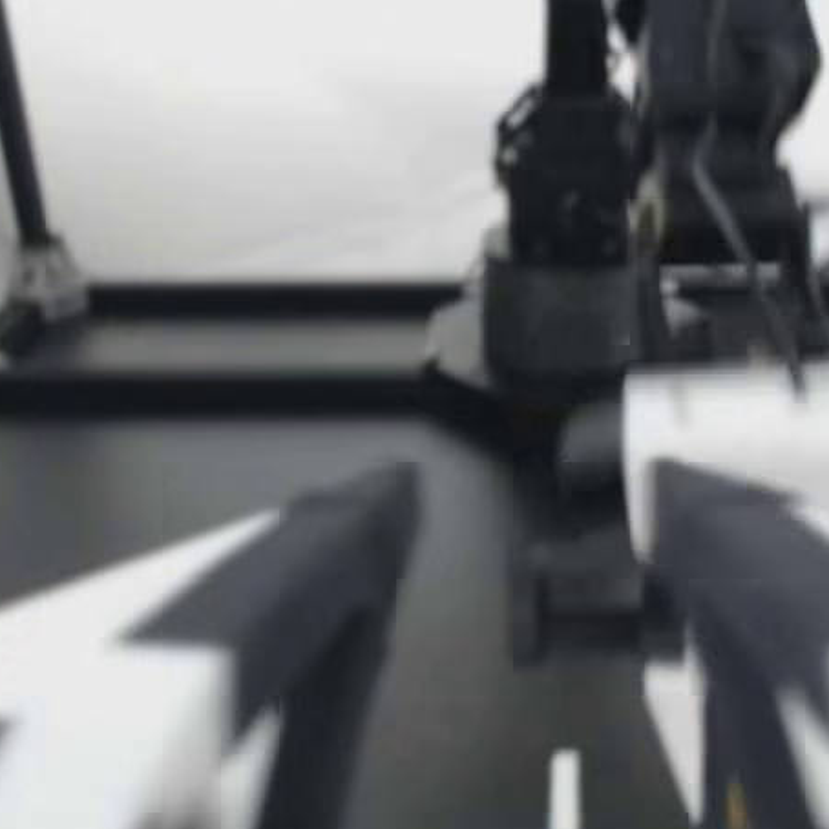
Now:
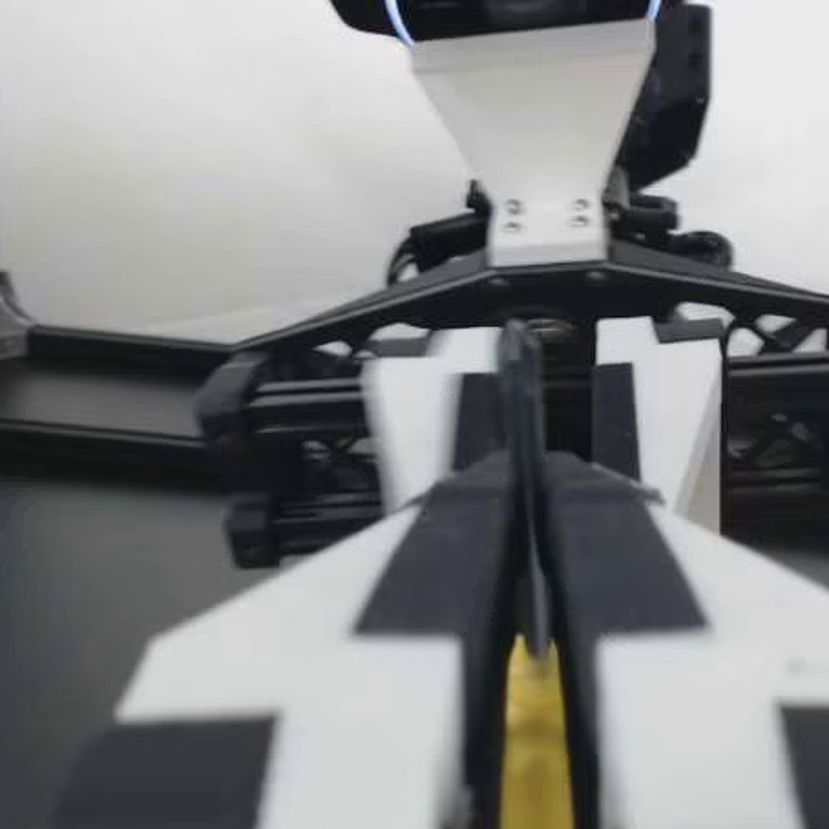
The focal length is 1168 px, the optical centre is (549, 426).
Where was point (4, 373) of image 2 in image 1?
[73, 327]
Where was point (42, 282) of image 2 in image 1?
[93, 238]
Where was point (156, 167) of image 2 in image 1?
[185, 117]
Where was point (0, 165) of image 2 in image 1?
[41, 131]
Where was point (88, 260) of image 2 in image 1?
[133, 213]
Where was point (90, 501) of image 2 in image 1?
[168, 435]
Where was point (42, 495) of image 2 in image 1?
[125, 434]
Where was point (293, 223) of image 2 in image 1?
[320, 157]
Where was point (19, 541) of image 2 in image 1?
[110, 476]
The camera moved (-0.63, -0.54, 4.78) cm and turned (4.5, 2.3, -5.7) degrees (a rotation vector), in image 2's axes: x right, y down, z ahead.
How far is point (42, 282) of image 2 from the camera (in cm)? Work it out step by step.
Same point in image 1: (93, 238)
Lens distortion: small
With the camera's turn undone = (93, 238) rotated by (-4.5, -2.3, 5.7) degrees = (60, 282)
Shift in x = 60 - 42 = 18 px
Pixels from centre = 60 - 549 = -489 px
Depth = (focal length * move right - pixels from centre * move ahead) / shift = (1168 * (-0.63) - (-489) * 4.78) / 18 = (-735.84 - (-2337.42)) / 18 = 1601.58 / 18 = 89.0 cm
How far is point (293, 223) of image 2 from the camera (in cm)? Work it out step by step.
Same point in image 1: (320, 157)
Lens distortion: small
With the camera's turn undone = (320, 157) rotated by (-4.5, -2.3, 5.7) degrees = (298, 227)
Shift in x = 298 - 293 = 5 px, too small to triangulate
Depth by eye: about 91.9 cm
